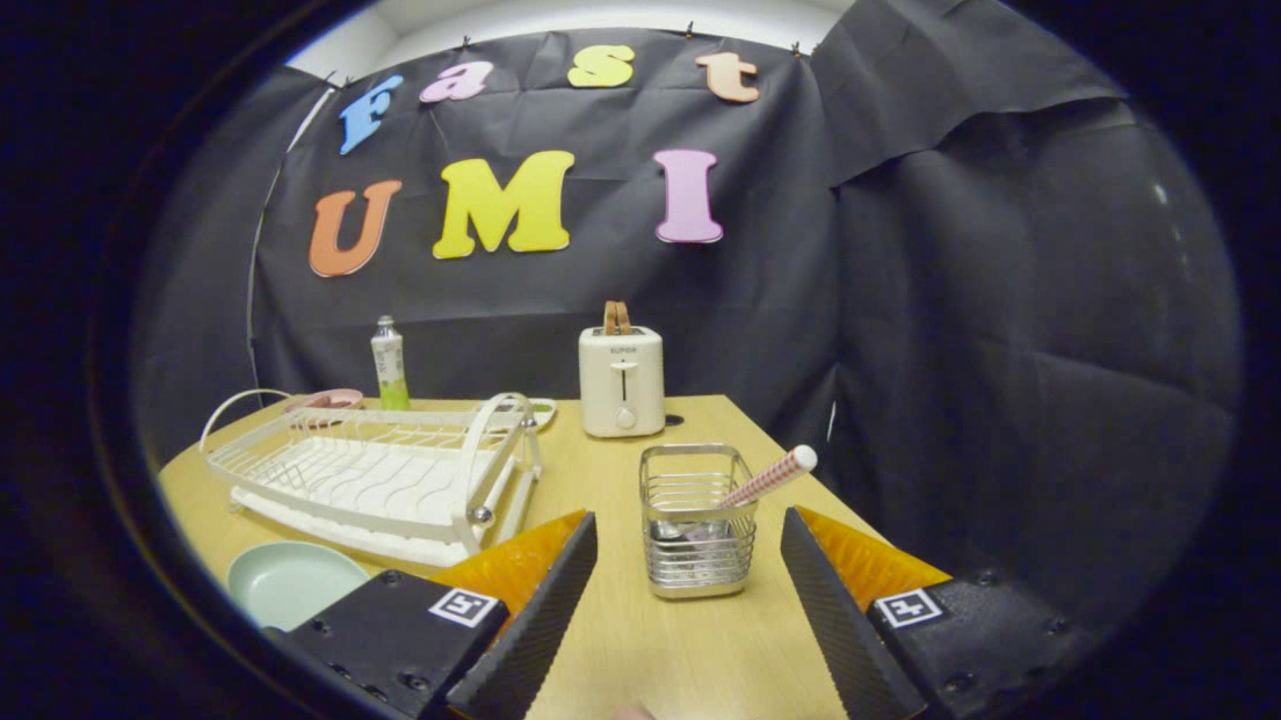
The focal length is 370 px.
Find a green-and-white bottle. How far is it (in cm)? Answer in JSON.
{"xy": [388, 364], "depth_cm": 50.5}
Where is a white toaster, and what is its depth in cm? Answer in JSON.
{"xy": [622, 380], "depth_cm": 52.4}
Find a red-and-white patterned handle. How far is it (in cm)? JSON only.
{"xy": [768, 478], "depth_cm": 18.8}
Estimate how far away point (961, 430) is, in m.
0.527
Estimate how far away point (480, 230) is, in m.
0.717
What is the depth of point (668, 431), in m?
0.583
